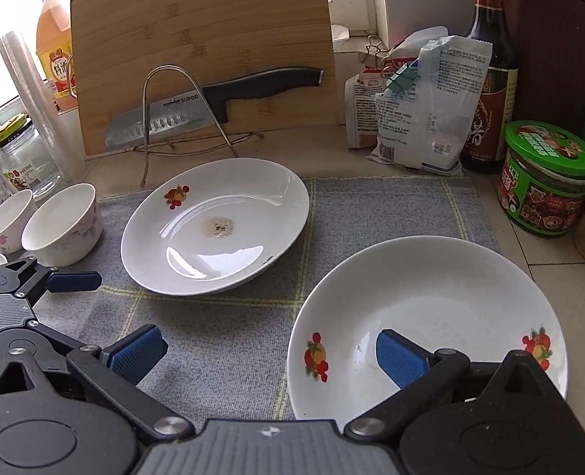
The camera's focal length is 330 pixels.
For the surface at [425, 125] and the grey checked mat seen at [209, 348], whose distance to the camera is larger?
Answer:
The surface at [425, 125].
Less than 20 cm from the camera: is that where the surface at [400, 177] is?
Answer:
Nope.
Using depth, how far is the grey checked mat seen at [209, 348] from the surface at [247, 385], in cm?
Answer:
Around 4.4 cm.
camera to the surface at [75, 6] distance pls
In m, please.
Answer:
Around 0.311 m.
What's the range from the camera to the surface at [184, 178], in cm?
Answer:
Around 35.3 cm.
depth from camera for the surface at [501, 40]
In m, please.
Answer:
Around 0.233 m.
